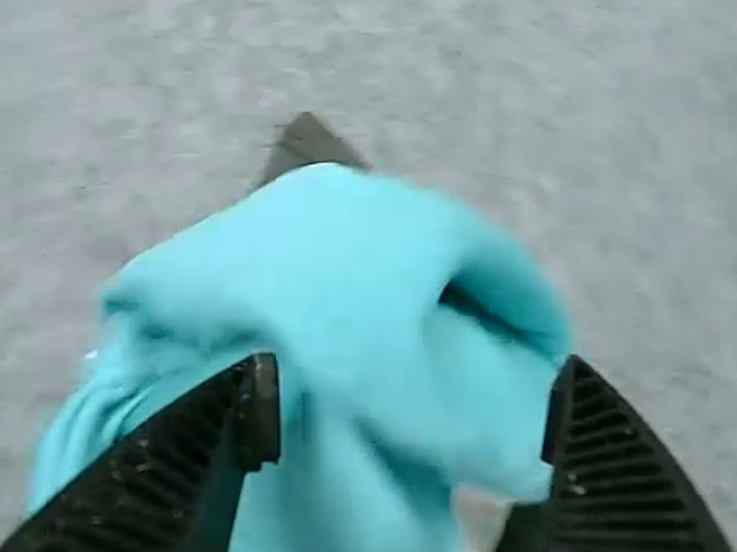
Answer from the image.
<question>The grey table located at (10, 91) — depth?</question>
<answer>approx. 0.280 m</answer>
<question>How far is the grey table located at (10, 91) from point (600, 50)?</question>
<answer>approx. 0.265 m</answer>
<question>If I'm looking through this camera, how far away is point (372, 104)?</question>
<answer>approx. 0.319 m</answer>
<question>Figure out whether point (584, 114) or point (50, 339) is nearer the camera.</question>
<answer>point (50, 339)</answer>
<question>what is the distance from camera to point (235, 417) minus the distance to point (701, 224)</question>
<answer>approx. -0.228 m</answer>
